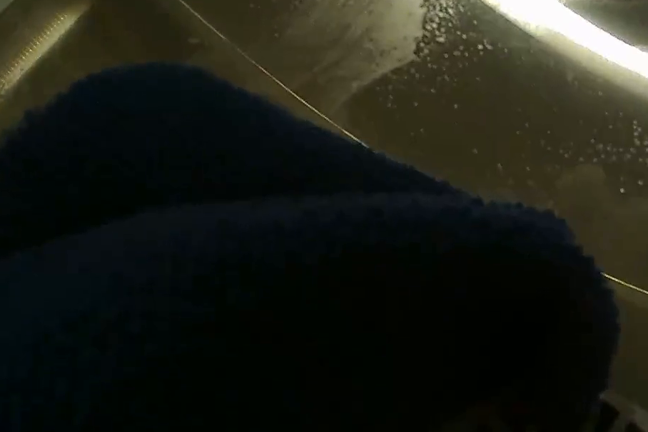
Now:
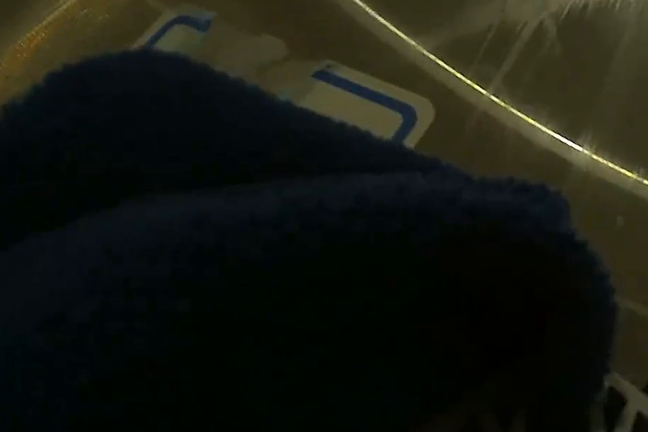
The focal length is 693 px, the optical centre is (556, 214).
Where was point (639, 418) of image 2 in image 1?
on the gripper
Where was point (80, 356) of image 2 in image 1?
on the gripper
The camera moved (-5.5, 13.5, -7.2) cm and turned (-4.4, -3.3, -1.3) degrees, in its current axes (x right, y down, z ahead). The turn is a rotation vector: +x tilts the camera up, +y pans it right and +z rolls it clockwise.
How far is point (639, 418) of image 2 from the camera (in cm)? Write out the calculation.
Same point in image 1: it moves with the camera, so can't triangulate
Estimated depth ≈ 10.0 cm
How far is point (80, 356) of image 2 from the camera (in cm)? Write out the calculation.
Same point in image 1: it moves with the camera, so can't triangulate
Estimated depth ≈ 7.1 cm
